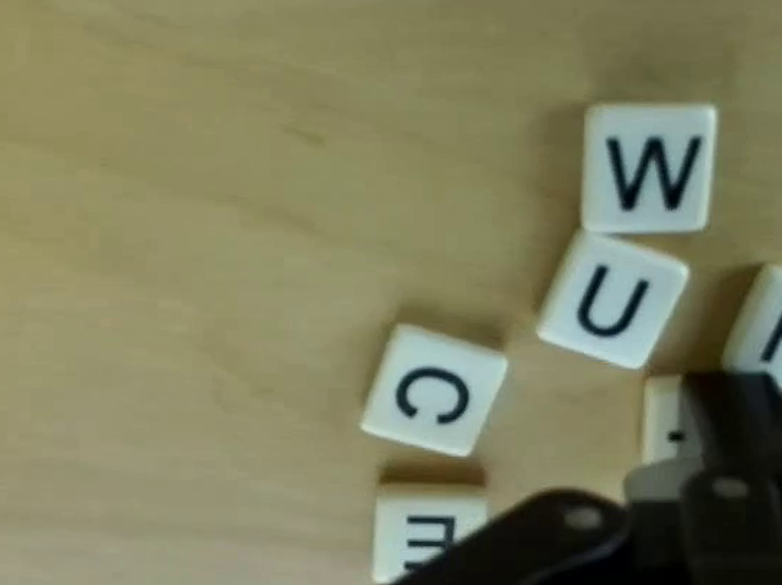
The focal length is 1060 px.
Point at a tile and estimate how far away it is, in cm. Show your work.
Pixel: (649, 143)
Edge pixels: (583, 168), (713, 168)
Size in the image = 713 − 583 = 130 px
Physical size ≈ 1.9 cm
Distance from the camera = focal length × physical size ÷ size in the image = 1060 × 1.9 ÷ 130 = 15.5 cm
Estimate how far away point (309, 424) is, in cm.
16.8
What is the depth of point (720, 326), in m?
0.17
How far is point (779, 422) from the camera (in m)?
0.15
